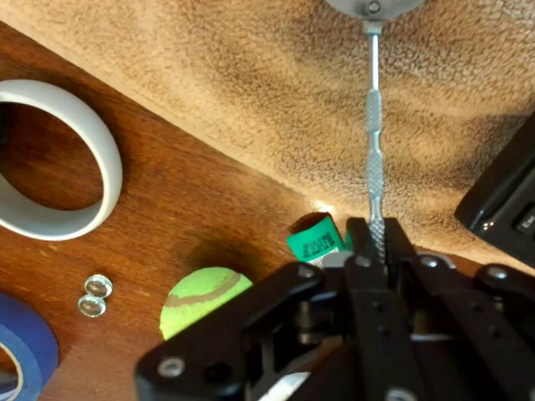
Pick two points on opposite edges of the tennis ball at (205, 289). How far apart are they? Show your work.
True size ≈ 5.2 cm
Edge pixels: (159, 318), (234, 271)
Apparent size = √((234 - 159)² + (318 - 271)²) = 89 px
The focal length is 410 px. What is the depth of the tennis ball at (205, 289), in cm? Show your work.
Depth = focal length × true size / apparent size = 410 × 5.2 / 89 = 24.0 cm
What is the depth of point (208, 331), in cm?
9.5
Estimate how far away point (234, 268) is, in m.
0.283
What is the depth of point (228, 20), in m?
0.207
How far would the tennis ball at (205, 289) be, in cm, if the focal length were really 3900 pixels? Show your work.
Depth = focal length × true size / apparent size = 3900 × 5.2 / 89 = 227.9 cm
